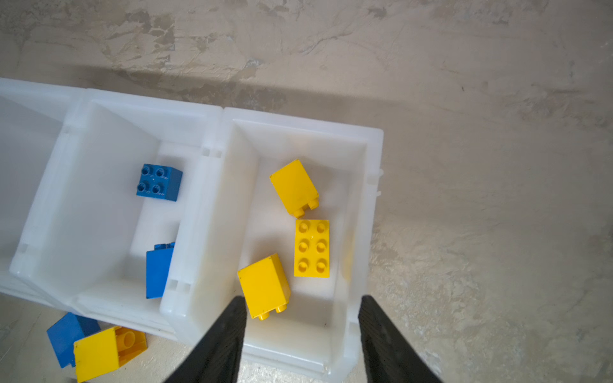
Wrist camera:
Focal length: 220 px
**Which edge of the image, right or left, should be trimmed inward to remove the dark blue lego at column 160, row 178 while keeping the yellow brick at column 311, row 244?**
left

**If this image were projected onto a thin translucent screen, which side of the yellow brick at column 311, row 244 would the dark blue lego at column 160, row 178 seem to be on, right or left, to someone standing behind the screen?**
right

